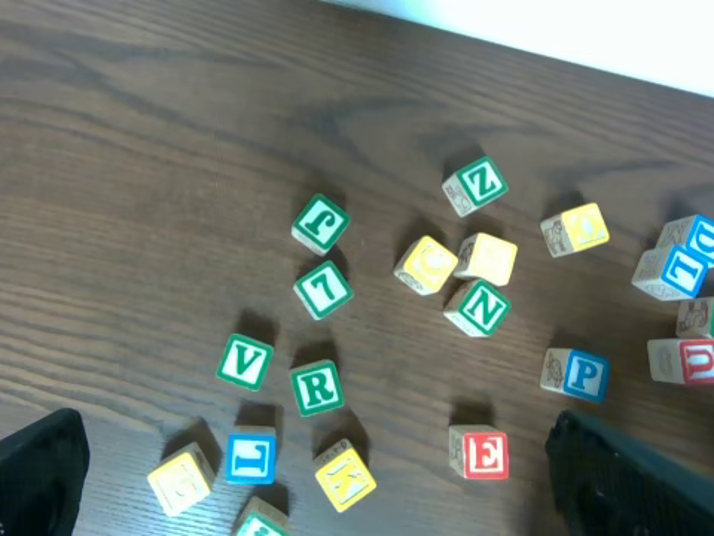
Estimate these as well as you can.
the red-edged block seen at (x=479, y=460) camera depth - 32.0 cm
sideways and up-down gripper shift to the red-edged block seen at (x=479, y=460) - 11.1 cm to the right and 18.4 cm down
